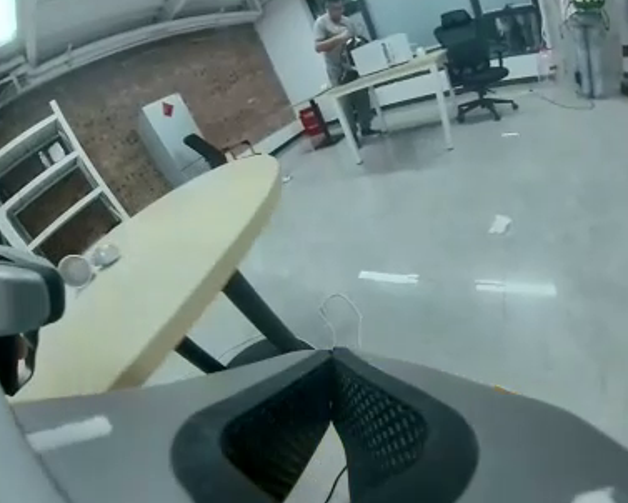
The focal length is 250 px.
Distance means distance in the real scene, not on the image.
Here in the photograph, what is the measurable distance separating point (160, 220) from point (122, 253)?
0.120m

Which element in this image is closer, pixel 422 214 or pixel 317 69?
pixel 422 214

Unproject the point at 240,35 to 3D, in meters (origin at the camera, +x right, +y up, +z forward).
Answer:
(-1.384, 3.772, 3.546)

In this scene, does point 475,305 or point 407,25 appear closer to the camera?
point 475,305

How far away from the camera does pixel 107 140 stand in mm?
2415

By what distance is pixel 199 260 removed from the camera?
28.3 cm

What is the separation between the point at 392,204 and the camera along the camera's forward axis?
1540mm

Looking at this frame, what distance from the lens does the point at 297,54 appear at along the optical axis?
151.11 inches

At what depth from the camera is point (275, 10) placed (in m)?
3.375

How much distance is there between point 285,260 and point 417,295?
86.3 centimetres

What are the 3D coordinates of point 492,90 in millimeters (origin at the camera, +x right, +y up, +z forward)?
(2312, 2095, 2469)

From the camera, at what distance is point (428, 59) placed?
137.6 cm

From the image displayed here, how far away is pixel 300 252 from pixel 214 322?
2.168 feet

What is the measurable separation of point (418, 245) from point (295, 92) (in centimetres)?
457.5

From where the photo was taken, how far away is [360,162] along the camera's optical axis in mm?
2289

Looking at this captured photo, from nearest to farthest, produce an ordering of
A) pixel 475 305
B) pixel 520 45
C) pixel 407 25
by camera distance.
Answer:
1. pixel 475 305
2. pixel 520 45
3. pixel 407 25

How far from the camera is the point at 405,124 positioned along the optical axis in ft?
8.891
